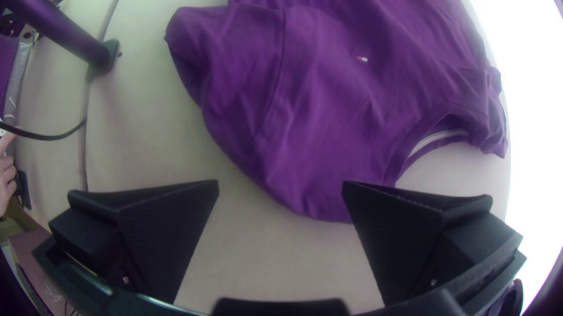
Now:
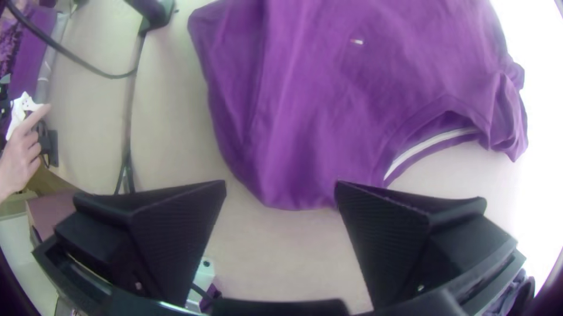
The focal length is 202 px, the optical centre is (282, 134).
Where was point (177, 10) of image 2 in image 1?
[120, 54]
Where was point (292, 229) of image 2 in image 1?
[252, 281]
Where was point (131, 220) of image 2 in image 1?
on the gripper
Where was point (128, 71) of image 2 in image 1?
[78, 123]
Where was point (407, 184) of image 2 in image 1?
hidden
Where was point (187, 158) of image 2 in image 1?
hidden
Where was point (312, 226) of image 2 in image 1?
[271, 277]
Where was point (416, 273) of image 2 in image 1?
on the gripper
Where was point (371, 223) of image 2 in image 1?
on the gripper
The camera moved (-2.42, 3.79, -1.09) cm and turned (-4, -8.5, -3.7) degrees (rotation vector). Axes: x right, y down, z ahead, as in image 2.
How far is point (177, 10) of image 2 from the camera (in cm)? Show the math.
In image 1: (120, 54)
Lens distortion: too large to triangulate
Estimated depth ≈ 19.3 cm
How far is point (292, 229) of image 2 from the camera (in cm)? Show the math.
In image 1: (252, 281)
Lens distortion: too large to triangulate
Estimated depth ≈ 17.9 cm
